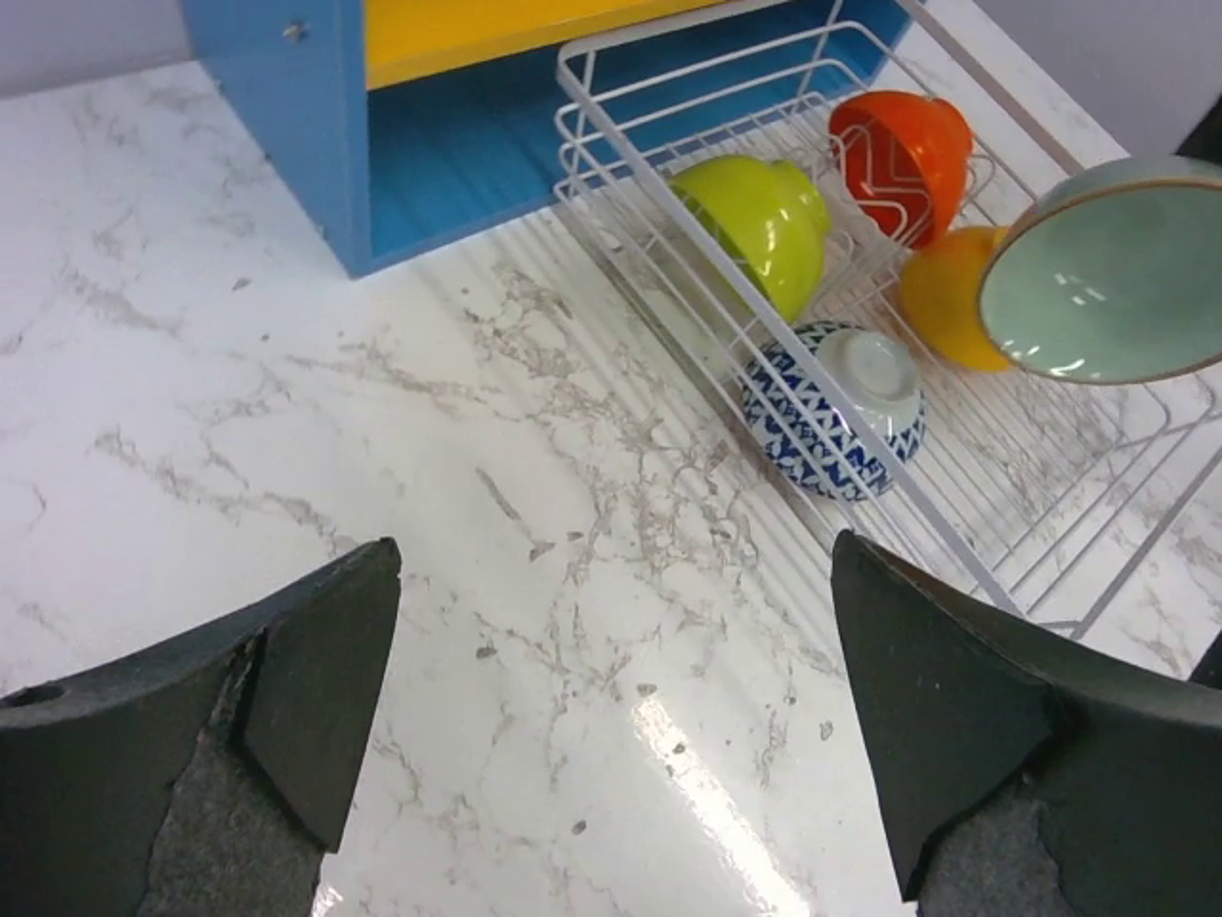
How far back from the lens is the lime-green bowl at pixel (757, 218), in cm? 39.6
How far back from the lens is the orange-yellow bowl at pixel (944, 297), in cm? 50.5
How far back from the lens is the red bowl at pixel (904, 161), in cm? 47.6
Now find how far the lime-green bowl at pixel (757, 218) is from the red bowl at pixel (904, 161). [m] 0.150
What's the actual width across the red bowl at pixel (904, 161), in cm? 9.0
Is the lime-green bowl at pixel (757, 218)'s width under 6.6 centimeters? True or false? False.
